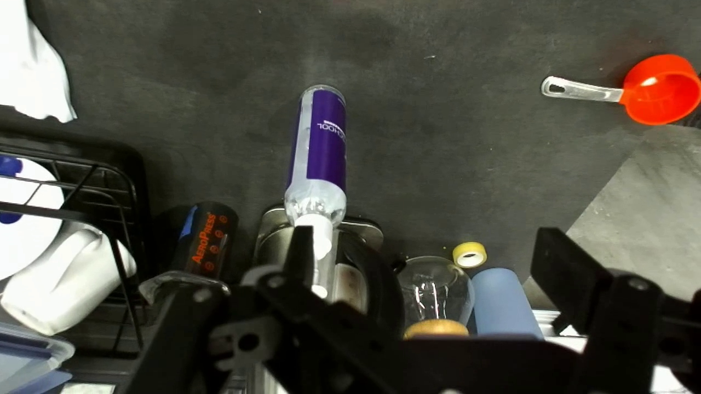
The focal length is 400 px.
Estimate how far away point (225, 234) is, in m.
0.491
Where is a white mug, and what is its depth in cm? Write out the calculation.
Pixel: (64, 283)
Endpoints: (39, 257), (93, 309)
Span in the image = sqrt((93 - 39)^2 + (309 - 257)^2) = 75 px
Physical span ≈ 7.5 cm
Depth = focal length * physical span / span in the image = 400 * 7.5 / 75 = 40.0 cm
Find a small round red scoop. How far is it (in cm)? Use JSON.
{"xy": [658, 94], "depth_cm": 35.6}
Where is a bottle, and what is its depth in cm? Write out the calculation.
Pixel: (315, 195)
Endpoints: (286, 191), (344, 191)
Span in the image = 344 - 286 = 58 px
Physical span ≈ 4.4 cm
Depth = focal length * physical span / span in the image = 400 * 4.4 / 58 = 30.3 cm
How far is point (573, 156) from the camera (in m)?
0.446
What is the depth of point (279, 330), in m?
0.111
